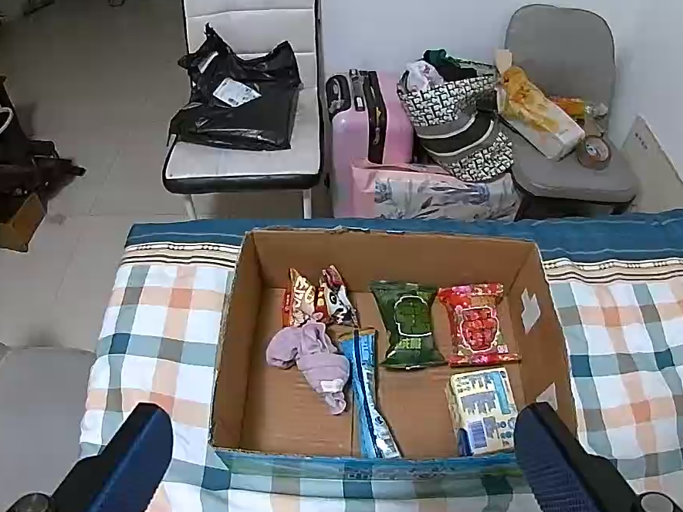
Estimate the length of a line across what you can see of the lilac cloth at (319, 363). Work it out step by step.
Real span ≈ 9.3 cm
Edges: (279, 331), (345, 383)
Apparent span = √((345 - 279)² + (383 - 331)²) = 84 px
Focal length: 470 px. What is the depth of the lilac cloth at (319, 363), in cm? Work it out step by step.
Depth = focal length × real span / apparent span = 470 × 9.3 / 84 = 52.0 cm
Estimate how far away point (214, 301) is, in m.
0.587
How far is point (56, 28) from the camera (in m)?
2.849
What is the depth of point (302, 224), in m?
0.683
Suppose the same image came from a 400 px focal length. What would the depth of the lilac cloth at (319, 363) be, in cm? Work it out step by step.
Depth = focal length × real span / apparent span = 400 × 9.3 / 84 = 44.3 cm
